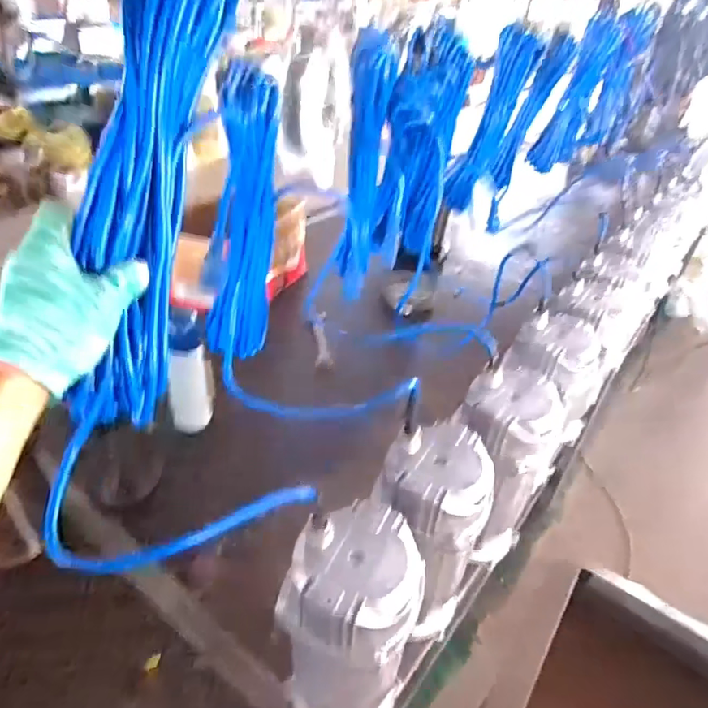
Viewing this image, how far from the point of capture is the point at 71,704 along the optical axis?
624mm

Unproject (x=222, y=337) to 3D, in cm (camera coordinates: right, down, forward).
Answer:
(-17.9, -2.3, 71.8)

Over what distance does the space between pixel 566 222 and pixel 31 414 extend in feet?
5.640

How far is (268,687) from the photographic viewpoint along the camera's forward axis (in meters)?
0.674

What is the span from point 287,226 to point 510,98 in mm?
591

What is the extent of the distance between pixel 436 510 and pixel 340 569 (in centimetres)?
12.6

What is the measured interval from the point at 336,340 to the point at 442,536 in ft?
2.434

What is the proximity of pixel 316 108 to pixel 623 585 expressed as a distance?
2.790 ft

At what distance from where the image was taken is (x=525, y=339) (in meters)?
0.849

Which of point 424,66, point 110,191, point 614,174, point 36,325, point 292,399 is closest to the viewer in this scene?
point 36,325

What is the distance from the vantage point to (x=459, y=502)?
0.597 metres

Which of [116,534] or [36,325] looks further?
[116,534]

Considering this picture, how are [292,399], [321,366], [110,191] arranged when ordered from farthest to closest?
[292,399]
[321,366]
[110,191]

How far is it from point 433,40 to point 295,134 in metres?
0.303

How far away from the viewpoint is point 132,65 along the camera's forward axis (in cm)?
38.9

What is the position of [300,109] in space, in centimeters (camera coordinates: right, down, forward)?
(-6.5, -29.4, 63.8)

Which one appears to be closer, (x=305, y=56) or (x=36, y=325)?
(x=36, y=325)

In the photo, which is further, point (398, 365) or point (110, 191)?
point (398, 365)

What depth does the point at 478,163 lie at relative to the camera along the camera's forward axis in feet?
3.663

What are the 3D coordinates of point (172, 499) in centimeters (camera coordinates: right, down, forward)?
(-31.3, 25.1, 91.4)

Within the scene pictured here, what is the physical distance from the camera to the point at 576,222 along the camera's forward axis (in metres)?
1.721

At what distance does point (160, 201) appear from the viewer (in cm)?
42.7

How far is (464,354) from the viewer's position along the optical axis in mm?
1251
